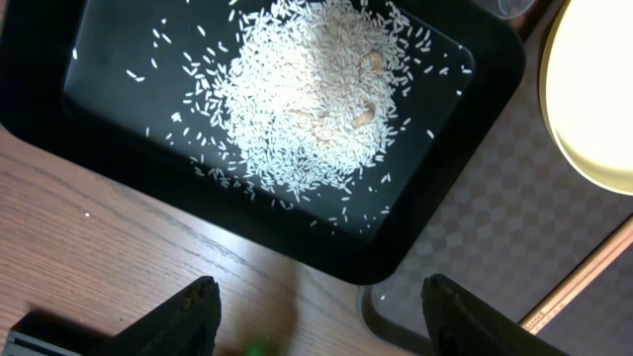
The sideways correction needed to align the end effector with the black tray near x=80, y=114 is 16.8 cm to the left.
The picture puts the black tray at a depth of 22.5 cm.
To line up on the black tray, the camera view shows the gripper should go up.
